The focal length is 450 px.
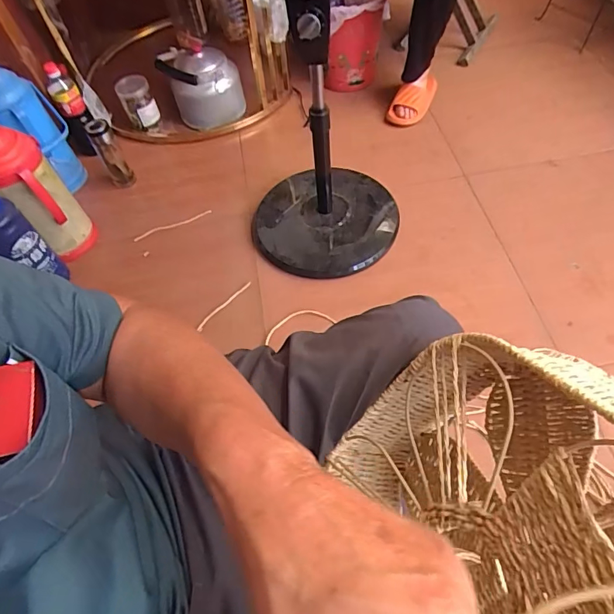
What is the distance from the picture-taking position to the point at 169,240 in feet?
3.890

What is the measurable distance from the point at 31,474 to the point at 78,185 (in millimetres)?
1206

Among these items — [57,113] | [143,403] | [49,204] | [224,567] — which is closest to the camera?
[143,403]

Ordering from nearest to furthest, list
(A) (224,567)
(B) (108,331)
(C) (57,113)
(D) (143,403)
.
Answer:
(D) (143,403) < (B) (108,331) < (A) (224,567) < (C) (57,113)

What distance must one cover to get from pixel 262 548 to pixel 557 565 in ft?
0.686

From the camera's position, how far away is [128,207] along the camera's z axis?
1.240 m

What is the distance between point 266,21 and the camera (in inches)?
45.36

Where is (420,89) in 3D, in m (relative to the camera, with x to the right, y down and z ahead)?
(0.323, -0.620, 1.292)

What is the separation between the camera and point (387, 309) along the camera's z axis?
47.1 cm

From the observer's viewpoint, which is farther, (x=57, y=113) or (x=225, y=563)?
(x=57, y=113)

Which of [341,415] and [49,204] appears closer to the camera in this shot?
[341,415]

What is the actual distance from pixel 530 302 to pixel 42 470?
1.039 metres

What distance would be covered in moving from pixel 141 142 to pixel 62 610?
1302mm

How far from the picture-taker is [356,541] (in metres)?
0.183

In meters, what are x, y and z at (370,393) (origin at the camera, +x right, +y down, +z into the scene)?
(0.061, 0.083, 0.436)

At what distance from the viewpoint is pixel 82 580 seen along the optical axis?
0.998 ft

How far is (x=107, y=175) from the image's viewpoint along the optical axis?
1.314 metres

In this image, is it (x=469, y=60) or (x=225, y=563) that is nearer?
(x=225, y=563)

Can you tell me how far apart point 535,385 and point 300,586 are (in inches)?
13.20

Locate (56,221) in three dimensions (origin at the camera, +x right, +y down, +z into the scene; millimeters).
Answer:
(-568, -193, 1026)

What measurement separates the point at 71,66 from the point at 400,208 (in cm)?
97.1

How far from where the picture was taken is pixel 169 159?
131.6 cm

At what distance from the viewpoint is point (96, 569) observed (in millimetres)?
314
